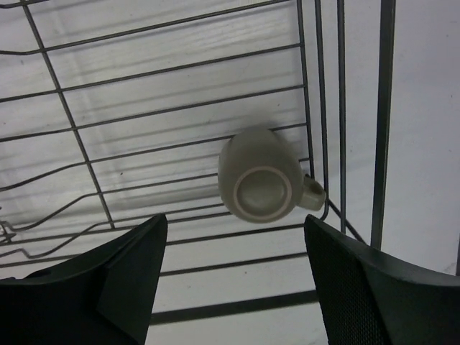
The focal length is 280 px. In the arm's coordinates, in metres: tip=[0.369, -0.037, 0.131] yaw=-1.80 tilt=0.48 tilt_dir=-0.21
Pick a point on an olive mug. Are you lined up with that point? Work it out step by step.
Olive mug: pixel (262, 179)
Where the gripper would land: (234, 179)
Gap right in the picture ≈ 0.019 m
Gap up in the picture ≈ 0.001 m
Picture right, in the arm's axes = (cos(yaw), sin(yaw)) = (cos(-1.80), sin(-1.80)) = (-0.227, -0.974)
Picture up, in the arm's axes = (-sin(yaw), cos(yaw)) = (0.974, -0.227)
Move = gap right * picture right + gap up * picture up = 0.019 * (-0.227, -0.974) + 0.001 * (0.974, -0.227) = (-0.003, -0.019) m
New position = tip + move = (0.369, -0.037) + (-0.003, -0.019) = (0.366, -0.056) m
Distance to move = sqrt((-0.003)^2 + (-0.019)^2) = 0.019 m
Lined up (within 0.02 m)? 0.019 < 0.02, so yes
